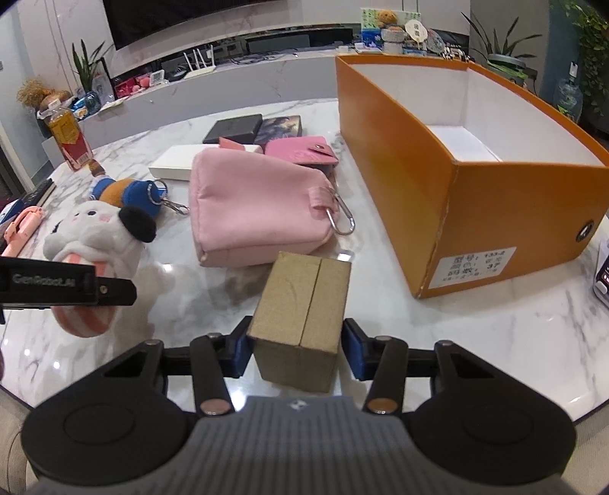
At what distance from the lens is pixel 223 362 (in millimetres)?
91

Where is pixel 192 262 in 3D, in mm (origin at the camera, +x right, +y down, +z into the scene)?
(-99, 5, 253)

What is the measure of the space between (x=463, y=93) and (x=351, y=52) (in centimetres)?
142.2

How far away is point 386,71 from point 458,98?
12.7 centimetres

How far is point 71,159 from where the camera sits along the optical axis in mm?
472

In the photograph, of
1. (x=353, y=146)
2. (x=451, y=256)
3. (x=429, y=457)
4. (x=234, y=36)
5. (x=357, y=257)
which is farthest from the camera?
(x=234, y=36)

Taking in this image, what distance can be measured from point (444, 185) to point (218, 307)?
0.182 metres

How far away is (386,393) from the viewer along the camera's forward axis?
0.063 metres

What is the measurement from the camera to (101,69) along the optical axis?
1.454 metres

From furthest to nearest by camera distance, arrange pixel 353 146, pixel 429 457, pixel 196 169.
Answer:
pixel 353 146, pixel 196 169, pixel 429 457

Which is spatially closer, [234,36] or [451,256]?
[451,256]

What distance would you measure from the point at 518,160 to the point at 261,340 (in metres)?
0.369

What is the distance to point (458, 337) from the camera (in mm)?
171

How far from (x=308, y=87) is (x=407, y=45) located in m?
0.693

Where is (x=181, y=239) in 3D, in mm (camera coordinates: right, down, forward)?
(-120, -18, 274)

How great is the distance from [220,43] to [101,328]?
2.014 m

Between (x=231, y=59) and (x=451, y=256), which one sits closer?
(x=451, y=256)

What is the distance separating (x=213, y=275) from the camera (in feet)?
0.786

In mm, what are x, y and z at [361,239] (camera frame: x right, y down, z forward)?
(53, -16, 248)

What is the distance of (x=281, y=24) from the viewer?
4.500 feet

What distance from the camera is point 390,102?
166 mm

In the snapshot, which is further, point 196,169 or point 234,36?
point 234,36

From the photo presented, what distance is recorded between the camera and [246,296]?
0.220 m
